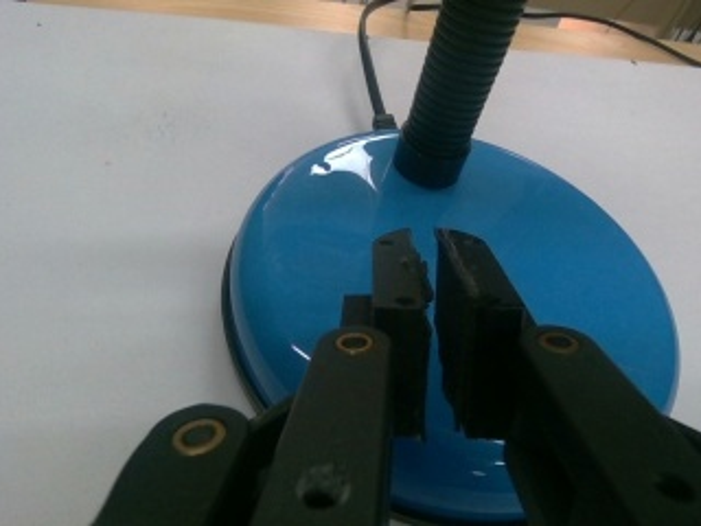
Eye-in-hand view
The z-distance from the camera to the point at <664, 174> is 0.239 m.
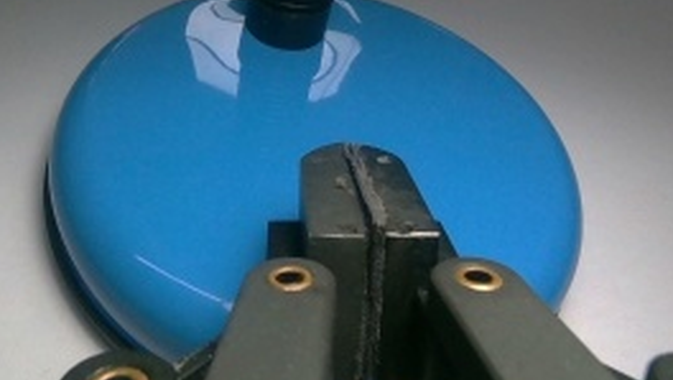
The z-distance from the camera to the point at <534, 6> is 0.257 m.
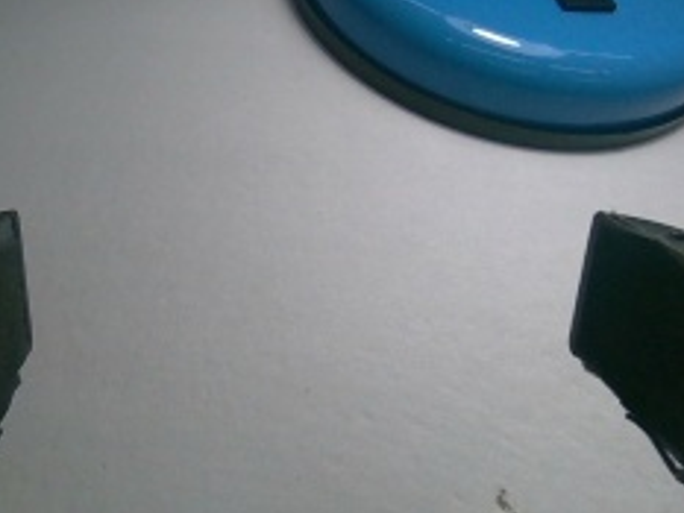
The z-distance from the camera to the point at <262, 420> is 0.125 m.
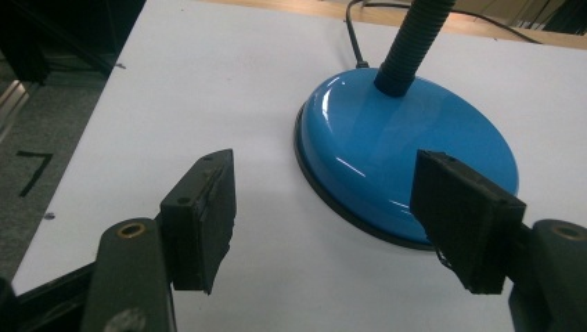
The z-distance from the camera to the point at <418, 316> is 0.133 m.
